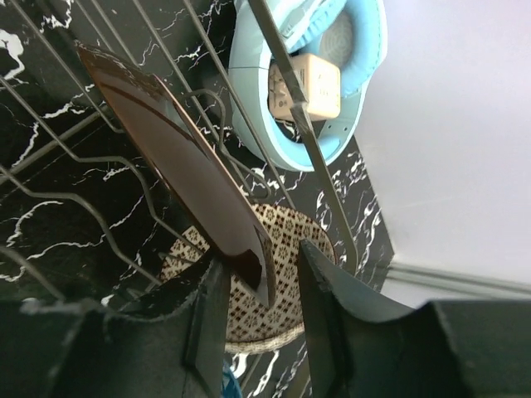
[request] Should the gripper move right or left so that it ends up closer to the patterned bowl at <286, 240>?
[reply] right
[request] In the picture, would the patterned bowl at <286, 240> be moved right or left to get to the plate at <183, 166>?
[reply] left
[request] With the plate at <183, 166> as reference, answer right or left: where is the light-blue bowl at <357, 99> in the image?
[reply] right
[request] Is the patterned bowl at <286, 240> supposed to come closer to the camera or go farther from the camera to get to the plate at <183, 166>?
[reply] closer
